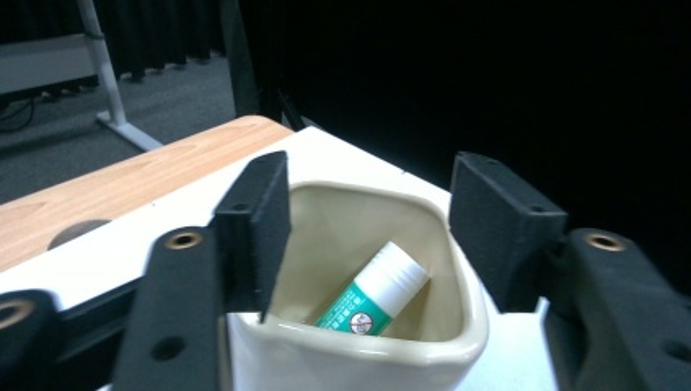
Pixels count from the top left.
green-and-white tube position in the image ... (378, 297)
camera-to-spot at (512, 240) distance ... 82 mm
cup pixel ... (367, 360)
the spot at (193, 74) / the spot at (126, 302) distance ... 2396 mm
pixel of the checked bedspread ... not in view
